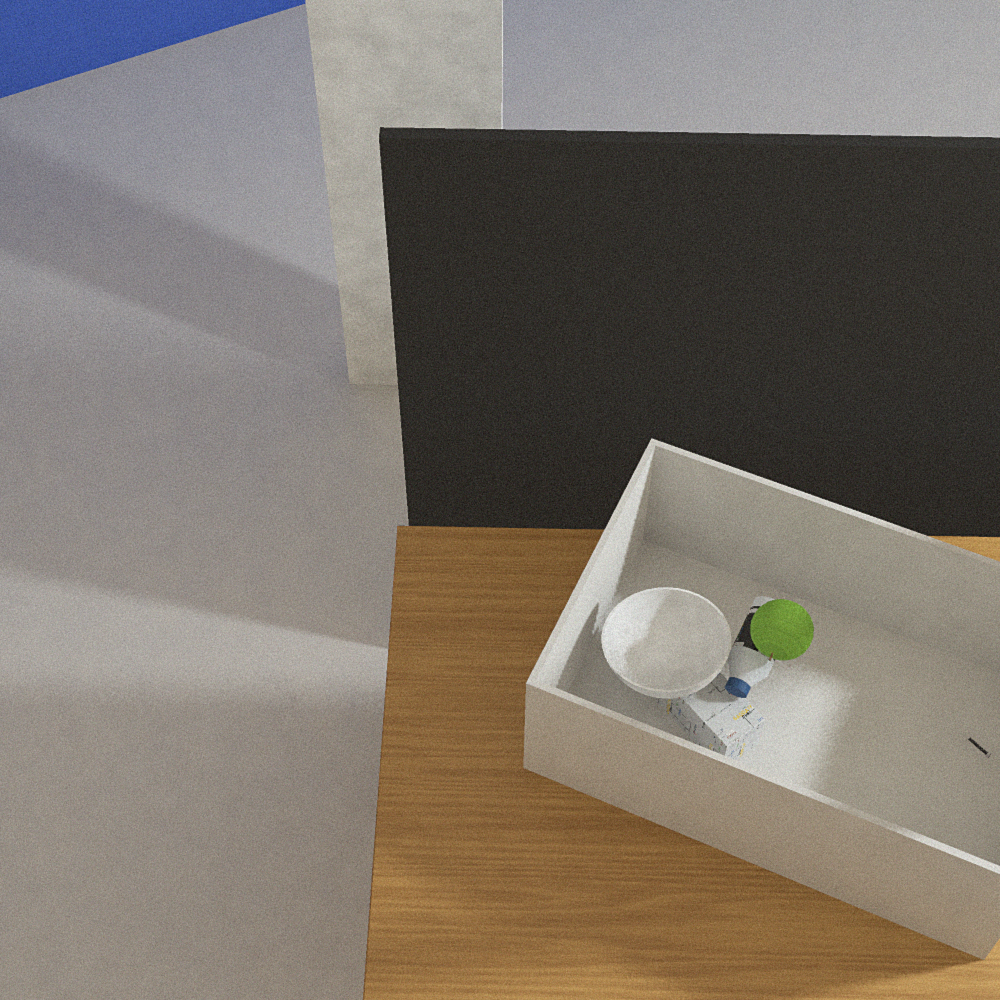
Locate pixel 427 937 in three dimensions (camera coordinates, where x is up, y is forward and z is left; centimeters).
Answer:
(-52.4, 189.3, 8.7)

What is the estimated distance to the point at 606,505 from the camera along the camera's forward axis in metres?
2.58

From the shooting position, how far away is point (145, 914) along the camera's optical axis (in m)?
2.68

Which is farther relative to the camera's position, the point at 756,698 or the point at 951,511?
the point at 951,511

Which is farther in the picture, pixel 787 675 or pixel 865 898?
pixel 787 675

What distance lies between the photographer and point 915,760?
2.03 m

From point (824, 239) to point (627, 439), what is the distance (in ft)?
1.61

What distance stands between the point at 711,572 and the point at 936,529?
59.7 cm

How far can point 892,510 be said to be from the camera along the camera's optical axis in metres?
2.57

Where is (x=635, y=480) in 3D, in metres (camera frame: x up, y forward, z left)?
(0.025, 2.019, -0.173)

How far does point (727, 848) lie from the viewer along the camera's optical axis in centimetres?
194.7

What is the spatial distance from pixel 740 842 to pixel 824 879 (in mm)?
108

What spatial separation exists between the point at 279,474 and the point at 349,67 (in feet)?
2.93

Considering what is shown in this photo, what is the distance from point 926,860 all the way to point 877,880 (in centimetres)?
10.2

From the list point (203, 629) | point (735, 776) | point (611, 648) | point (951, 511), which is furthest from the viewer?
point (203, 629)

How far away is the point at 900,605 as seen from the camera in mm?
2086

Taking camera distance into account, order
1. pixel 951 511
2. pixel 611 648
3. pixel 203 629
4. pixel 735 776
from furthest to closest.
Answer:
pixel 203 629
pixel 951 511
pixel 611 648
pixel 735 776

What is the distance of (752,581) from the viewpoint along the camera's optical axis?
2.19 m

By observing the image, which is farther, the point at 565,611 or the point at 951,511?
the point at 951,511

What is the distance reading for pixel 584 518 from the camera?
102.65 inches

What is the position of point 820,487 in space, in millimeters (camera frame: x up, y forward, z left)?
(20, 2524, -512)

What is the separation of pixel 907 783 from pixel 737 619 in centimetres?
31.2

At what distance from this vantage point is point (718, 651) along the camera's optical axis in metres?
2.00
